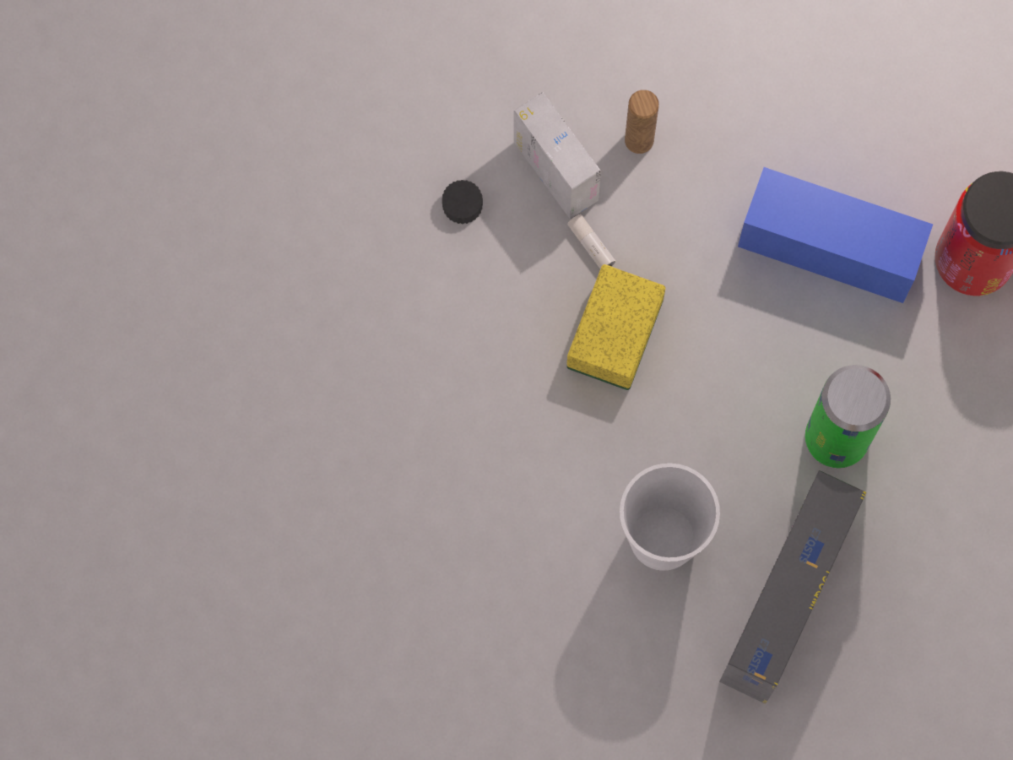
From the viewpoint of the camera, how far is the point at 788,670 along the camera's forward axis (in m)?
2.096

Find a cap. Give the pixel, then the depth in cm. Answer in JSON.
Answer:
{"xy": [462, 202], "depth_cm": 218.3}

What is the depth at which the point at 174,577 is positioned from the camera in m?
2.118

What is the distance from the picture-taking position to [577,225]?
2178 mm

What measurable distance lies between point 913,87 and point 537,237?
1.135ft

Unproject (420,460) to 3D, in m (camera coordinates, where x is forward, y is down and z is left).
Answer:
(2.142, 0.066, 0.070)

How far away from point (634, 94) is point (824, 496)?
365 millimetres

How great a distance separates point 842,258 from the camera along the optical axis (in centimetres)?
212.3

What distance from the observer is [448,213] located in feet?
7.156

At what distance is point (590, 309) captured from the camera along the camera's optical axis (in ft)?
7.013

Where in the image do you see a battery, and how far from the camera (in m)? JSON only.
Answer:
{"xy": [591, 241], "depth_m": 2.174}

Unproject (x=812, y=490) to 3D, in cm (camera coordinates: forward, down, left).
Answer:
(203.6, 8.5, -23.7)

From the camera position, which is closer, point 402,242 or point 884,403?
point 884,403

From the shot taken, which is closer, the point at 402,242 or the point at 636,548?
the point at 636,548

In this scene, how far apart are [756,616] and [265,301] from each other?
49.2 centimetres

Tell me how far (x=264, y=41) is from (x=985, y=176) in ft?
2.042

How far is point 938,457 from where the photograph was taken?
2.140 m

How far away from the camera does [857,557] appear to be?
83.42 inches
